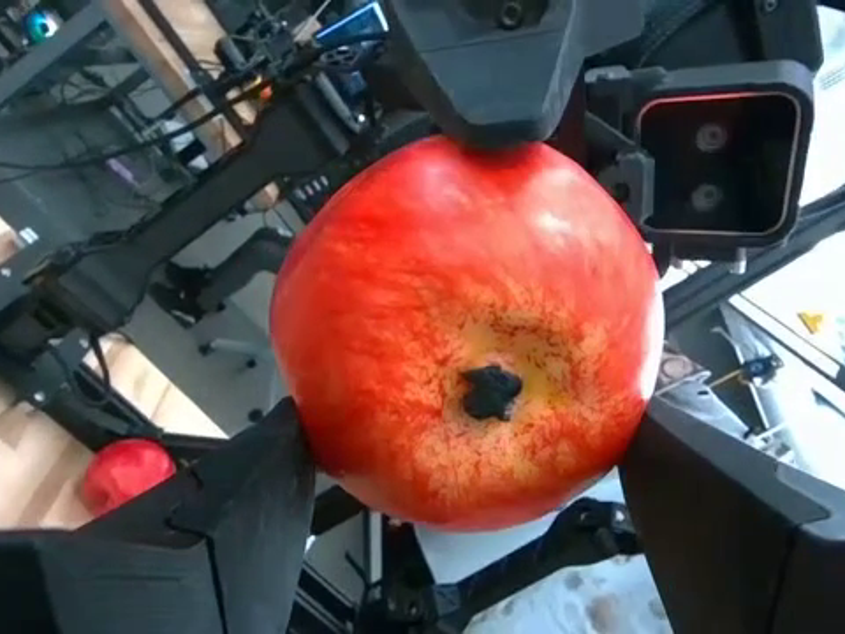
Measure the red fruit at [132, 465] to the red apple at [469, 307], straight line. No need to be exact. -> approx. 0.56 m
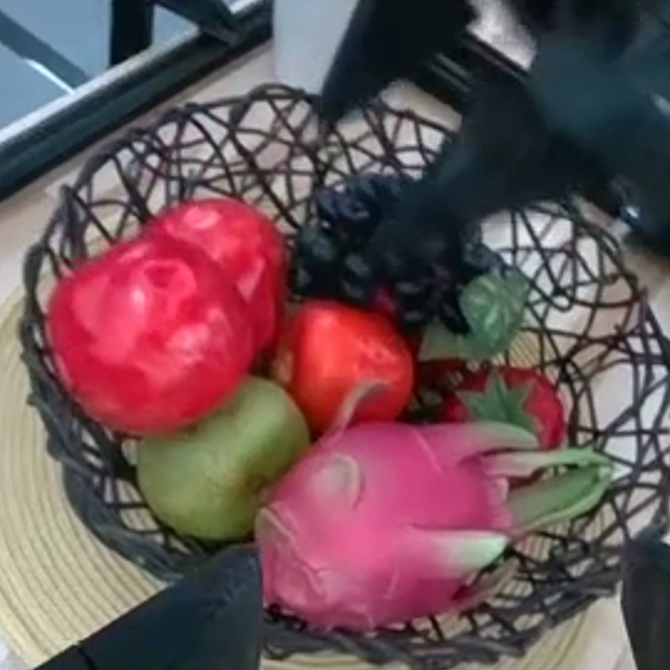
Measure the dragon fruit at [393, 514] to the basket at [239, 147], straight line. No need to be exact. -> approx. 0.23 m
